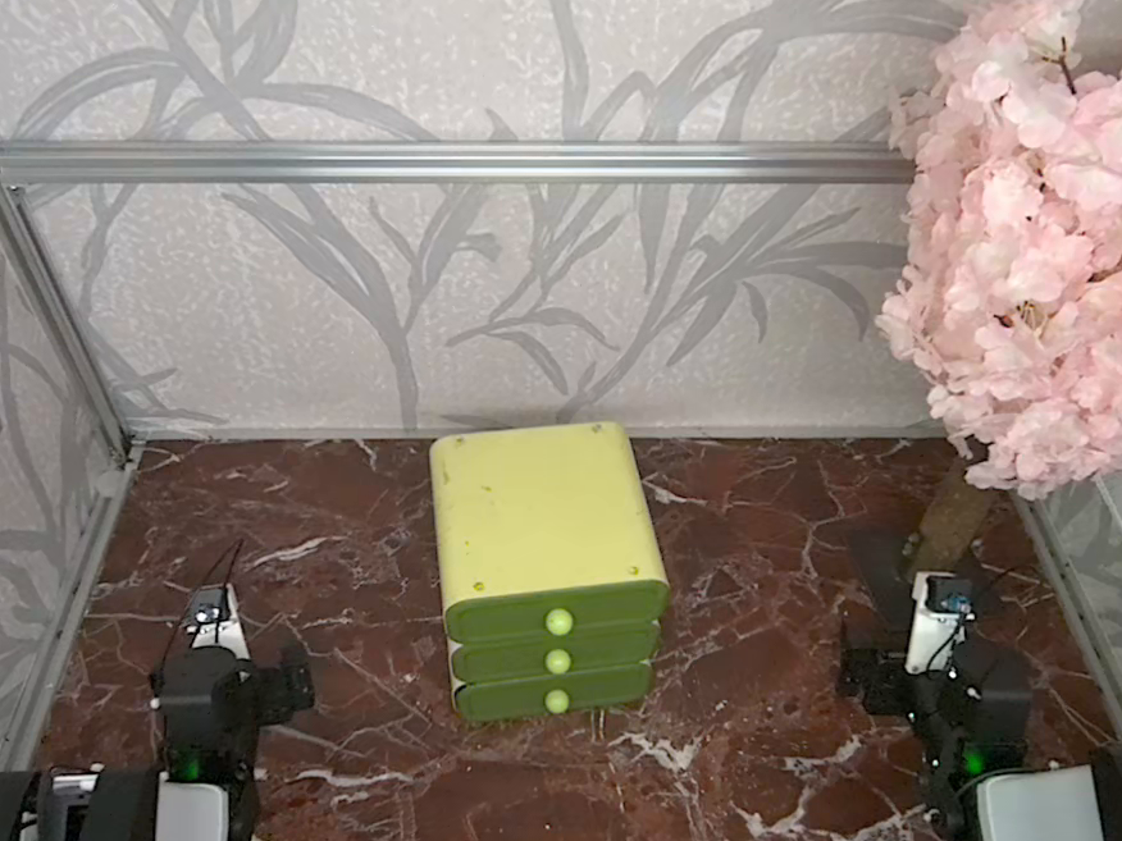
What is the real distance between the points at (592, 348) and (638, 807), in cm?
55.6
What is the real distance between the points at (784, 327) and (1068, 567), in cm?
45.8
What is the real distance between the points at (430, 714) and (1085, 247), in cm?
70.6
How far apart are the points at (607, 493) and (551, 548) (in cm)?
8.6
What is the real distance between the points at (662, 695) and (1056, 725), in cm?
40.6
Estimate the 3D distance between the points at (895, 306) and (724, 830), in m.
0.503
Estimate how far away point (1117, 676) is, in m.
1.062
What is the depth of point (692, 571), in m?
1.102
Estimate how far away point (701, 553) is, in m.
1.117
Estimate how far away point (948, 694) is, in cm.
75.9
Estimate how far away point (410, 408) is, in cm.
124.7
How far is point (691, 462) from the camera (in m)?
1.210
